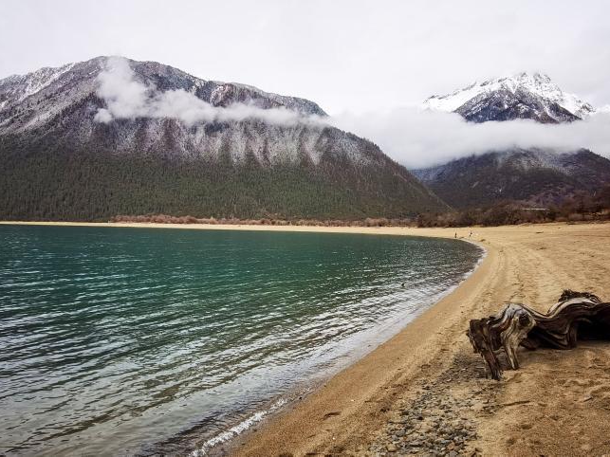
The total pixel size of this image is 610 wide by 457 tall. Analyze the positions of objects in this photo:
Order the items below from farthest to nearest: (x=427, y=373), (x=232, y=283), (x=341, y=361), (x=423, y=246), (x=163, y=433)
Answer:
(x=423, y=246) > (x=232, y=283) > (x=341, y=361) > (x=427, y=373) > (x=163, y=433)

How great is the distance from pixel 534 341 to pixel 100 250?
60851 mm

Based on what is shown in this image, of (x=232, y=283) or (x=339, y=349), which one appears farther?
(x=232, y=283)

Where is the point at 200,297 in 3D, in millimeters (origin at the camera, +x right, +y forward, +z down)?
(-6667, 25728, 4377)

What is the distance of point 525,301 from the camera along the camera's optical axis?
19.5 metres

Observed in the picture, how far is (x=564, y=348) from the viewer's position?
1134cm

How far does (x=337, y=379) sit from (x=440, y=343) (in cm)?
418

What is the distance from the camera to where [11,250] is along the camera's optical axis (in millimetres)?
56759

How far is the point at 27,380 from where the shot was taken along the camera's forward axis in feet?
39.5

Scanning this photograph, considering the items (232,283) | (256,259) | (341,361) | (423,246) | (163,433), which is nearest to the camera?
(163,433)

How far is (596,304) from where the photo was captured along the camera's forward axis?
38.2 ft

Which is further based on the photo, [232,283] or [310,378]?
[232,283]

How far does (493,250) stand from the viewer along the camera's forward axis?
57436 mm

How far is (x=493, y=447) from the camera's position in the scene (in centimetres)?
667

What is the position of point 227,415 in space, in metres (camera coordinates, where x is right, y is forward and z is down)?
(-1.95, 10.08, 4.64)

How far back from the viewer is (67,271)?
37.2 m

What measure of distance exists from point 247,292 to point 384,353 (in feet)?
47.9

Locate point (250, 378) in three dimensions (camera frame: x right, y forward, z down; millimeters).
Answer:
(-1692, 12568, 4635)

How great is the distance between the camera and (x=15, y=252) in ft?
178

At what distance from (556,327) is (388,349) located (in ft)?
17.8

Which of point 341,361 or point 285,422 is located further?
point 341,361

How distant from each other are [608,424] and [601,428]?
190 millimetres

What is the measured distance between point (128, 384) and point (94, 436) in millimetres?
3042
